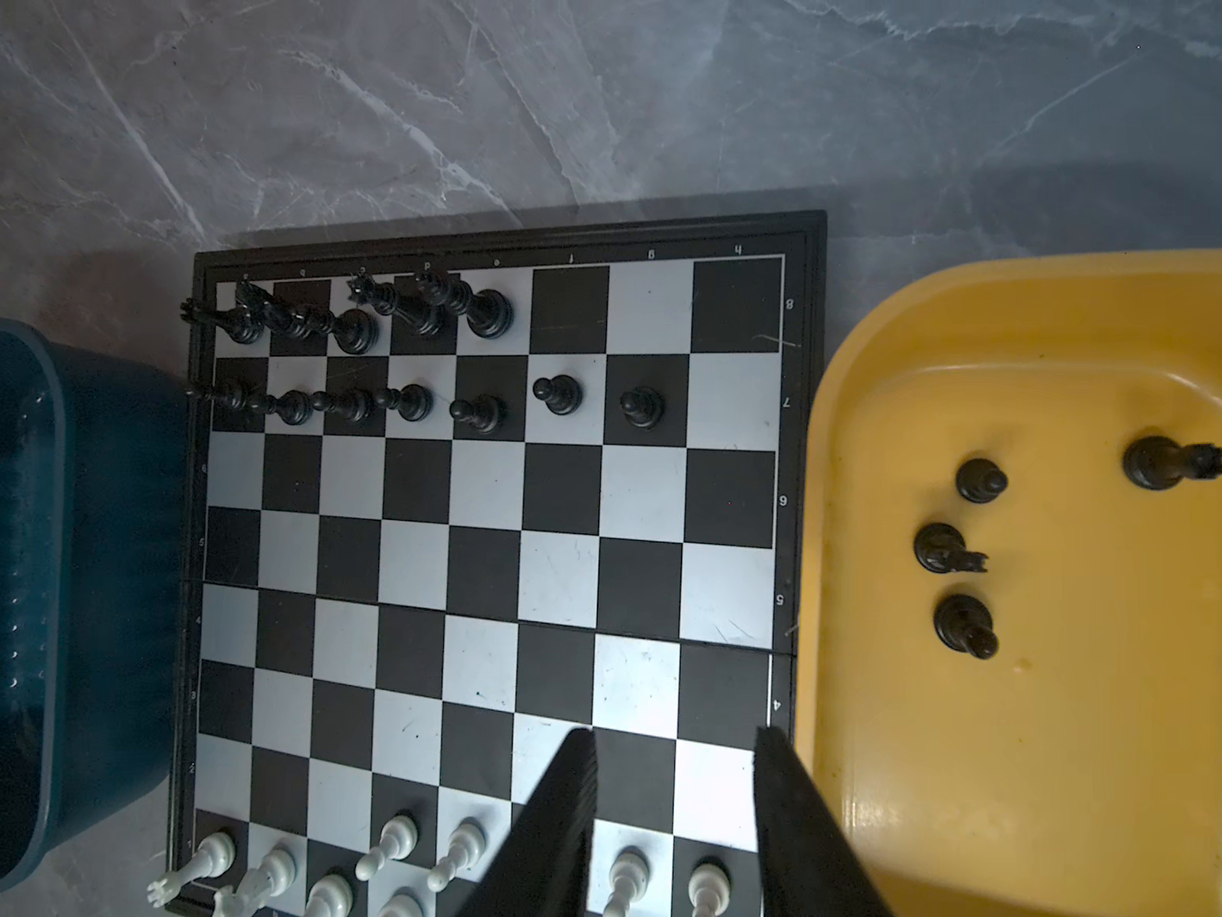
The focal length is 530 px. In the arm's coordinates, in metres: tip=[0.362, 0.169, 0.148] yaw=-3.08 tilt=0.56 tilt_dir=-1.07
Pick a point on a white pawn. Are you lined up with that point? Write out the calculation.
White pawn: pixel (396, 842)
Where the gripper would land: (742, 604)
Gap right in the picture ~ -0.149 m
Gap up in the picture ~ -0.102 m
Picture right, in the arm's axes = (cos(yaw), sin(yaw)) = (cos(-3.08), sin(-3.08)) = (-0.998, -0.062)
Picture up, in the arm's axes = (-sin(yaw), cos(yaw)) = (0.062, -0.998)
Move = gap right * picture right + gap up * picture up = -0.149 * (-0.998, -0.062) + (-0.102) * (0.062, -0.998) = (0.142, 0.111) m
Goal = tip + move = (0.362, 0.169) + (0.142, 0.111) = (0.504, 0.280) m
Length of the move = sqrt(0.142**2 + 0.111**2) = 0.180 m
Lined up (within 0.02 m)? 0.180 >= 0.02, so no
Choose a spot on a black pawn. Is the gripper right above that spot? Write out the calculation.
Black pawn: pixel (558, 388)
Where the gripper would land: (742, 604)
Gap right in the picture ~ -0.071 m
Gap up in the picture ~ 0.080 m
Picture right, in the arm's axes = (cos(yaw), sin(yaw)) = (cos(-3.08), sin(-3.08)) = (-0.998, -0.062)
Picture up, in the arm's axes = (-sin(yaw), cos(yaw)) = (0.062, -0.998)
Move = gap right * picture right + gap up * picture up = -0.071 * (-0.998, -0.062) + 0.080 * (0.062, -0.998) = (0.076, -0.075) m
Goal = tip + move = (0.362, 0.169) + (0.076, -0.075) = (0.438, 0.094) m
Length of the move = sqrt(0.076**2 + (-0.075)**2) = 0.107 m
Lined up (within 0.02 m)? 0.107 >= 0.02, so no
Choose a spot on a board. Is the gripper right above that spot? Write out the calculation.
Board: pixel (448, 591)
Where the gripper would land: (742, 604)
Gap right in the picture ~ -0.129 m
Gap up in the picture ~ -0.001 m
Picture right, in the arm's axes = (cos(yaw), sin(yaw)) = (cos(-3.08), sin(-3.08)) = (-0.998, -0.062)
Picture up, in the arm's axes = (-sin(yaw), cos(yaw)) = (0.062, -0.998)
Move = gap right * picture right + gap up * picture up = -0.129 * (-0.998, -0.062) + (-0.001) * (0.062, -0.998) = (0.129, 0.009) m
Goal = tip + move = (0.362, 0.169) + (0.129, 0.009) = (0.491, 0.178) m
Length of the move = sqrt(0.129**2 + 0.009**2) = 0.129 m
Lined up (within 0.02 m)? 0.129 >= 0.02, so no
